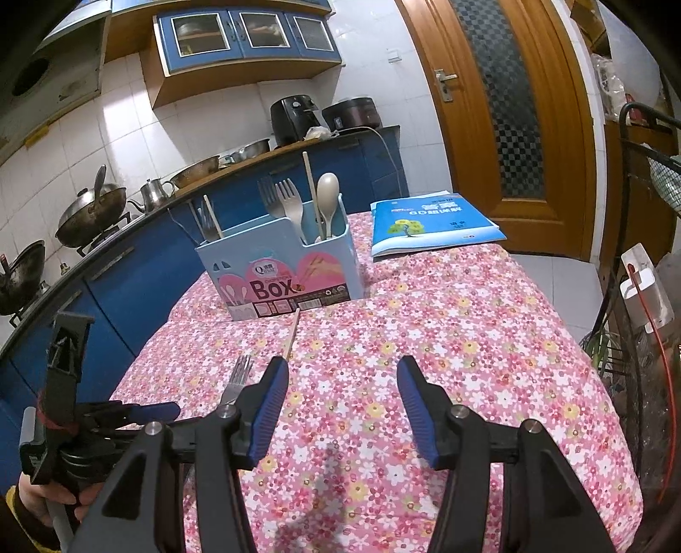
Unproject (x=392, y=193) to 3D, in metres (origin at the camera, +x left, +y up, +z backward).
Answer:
(-0.290, 0.578, -1.379)

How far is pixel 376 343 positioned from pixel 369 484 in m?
0.12

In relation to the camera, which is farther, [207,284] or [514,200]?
[514,200]

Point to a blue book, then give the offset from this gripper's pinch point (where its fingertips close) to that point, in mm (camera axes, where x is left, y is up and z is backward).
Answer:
[430, 223], offset (-144, 154, -269)

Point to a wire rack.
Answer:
(651, 179)

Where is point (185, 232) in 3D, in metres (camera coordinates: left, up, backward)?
(0.445, 0.180, -0.636)

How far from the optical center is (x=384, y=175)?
4.249ft

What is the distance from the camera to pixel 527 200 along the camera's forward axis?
103.5cm

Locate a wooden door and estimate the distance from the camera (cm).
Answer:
[511,119], 84.2 cm

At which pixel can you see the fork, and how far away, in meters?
(238,379), 0.236 meters

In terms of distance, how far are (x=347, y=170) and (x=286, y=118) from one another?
1.356 feet

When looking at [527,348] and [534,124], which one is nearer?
[527,348]

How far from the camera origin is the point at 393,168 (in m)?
1.34

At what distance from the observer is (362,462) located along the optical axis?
0.466 feet

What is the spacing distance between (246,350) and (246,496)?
0.16 meters

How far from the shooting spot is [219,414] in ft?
0.23

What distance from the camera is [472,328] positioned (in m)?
0.20

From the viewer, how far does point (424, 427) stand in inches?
3.07

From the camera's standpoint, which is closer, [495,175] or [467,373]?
[467,373]

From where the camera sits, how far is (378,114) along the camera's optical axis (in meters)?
1.25

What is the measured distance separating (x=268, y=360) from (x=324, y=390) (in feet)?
0.25
